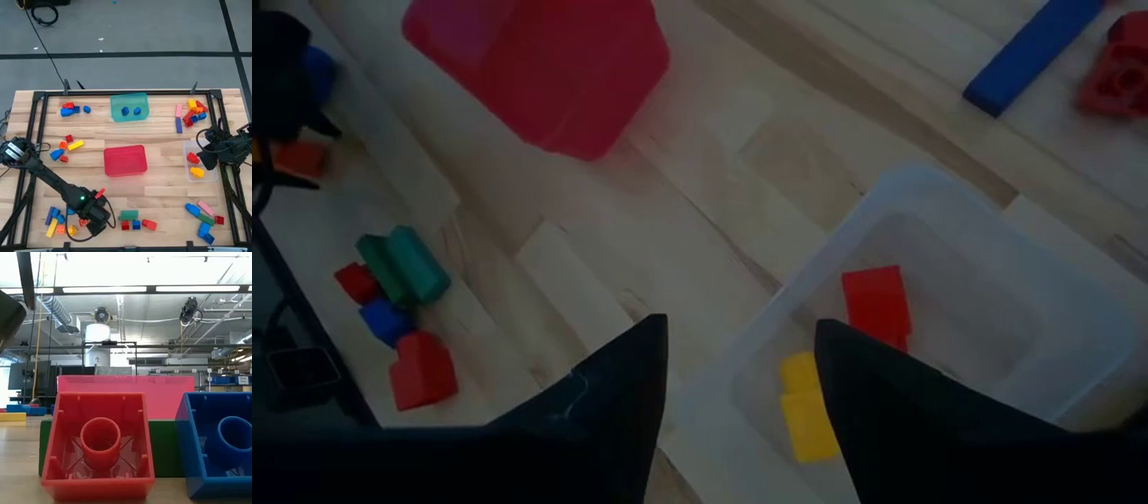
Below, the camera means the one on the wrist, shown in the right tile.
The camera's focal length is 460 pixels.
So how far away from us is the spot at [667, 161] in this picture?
From where the picture was taken, the spot at [667, 161] is about 34.1 centimetres away.

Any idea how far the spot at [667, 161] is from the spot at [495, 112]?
The distance from the spot at [667, 161] to the spot at [495, 112] is 12.2 centimetres.

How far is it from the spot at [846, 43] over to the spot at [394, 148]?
A straight line from the spot at [846, 43] to the spot at [394, 148] would be 41.7 centimetres long.

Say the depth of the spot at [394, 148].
From where the picture was taken, the spot at [394, 148] is about 43.3 centimetres away.

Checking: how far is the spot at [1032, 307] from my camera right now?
The camera is separated from the spot at [1032, 307] by 25.9 centimetres.

